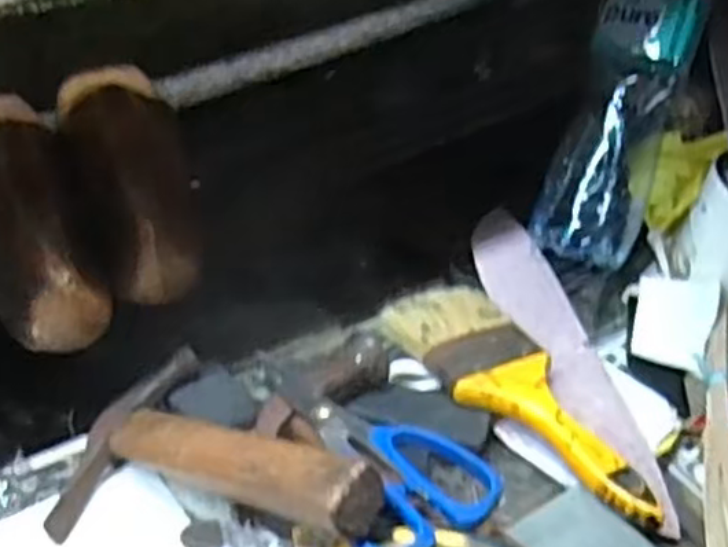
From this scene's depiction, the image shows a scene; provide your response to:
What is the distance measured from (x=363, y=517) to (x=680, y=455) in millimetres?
272

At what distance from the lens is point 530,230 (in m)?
0.684

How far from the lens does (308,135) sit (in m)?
0.692

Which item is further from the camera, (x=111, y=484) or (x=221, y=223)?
(x=221, y=223)

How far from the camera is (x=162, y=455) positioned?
18.39 inches

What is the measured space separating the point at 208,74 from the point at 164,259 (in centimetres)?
24.1

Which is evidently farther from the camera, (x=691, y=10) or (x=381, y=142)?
(x=381, y=142)

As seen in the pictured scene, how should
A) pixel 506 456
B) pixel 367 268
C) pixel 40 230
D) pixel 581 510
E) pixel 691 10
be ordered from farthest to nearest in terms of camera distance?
pixel 367 268
pixel 691 10
pixel 506 456
pixel 581 510
pixel 40 230

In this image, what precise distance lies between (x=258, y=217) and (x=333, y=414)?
0.743 feet

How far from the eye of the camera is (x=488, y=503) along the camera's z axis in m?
0.425

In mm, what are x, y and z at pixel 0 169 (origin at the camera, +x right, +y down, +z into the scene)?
(-189, -54, 465)

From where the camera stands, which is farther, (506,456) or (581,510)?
(506,456)

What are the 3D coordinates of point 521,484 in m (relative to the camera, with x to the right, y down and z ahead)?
(0.095, 0.128, 0.542)

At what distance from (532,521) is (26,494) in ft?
0.934

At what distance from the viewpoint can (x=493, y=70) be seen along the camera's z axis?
0.716 meters

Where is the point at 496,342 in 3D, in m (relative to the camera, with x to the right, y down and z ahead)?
(0.085, 0.045, 0.576)

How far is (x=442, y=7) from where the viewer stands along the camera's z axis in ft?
2.423

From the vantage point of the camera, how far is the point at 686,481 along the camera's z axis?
0.559 meters

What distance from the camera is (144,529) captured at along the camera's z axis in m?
0.483

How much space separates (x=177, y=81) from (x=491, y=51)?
25.0 cm

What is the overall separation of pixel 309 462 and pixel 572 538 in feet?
0.540

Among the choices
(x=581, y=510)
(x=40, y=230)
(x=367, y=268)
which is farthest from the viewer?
(x=367, y=268)

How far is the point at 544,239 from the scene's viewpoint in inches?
26.57
